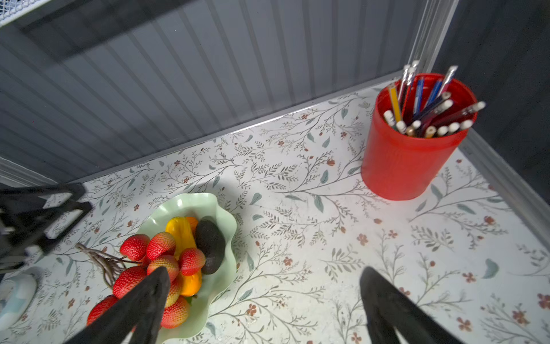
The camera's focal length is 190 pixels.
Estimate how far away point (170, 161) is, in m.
0.554
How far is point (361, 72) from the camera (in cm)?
49.4
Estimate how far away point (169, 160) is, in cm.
55.8
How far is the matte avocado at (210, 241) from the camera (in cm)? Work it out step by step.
Actual span ≈ 9.4 cm
Edges: (205, 217), (216, 270)
Apparent span = sqrt((216 - 205)^2 + (270 - 217)^2) = 54 px
Distance = focal length * actual span / apparent span = 190 * 9.4 / 54 = 33.1 cm
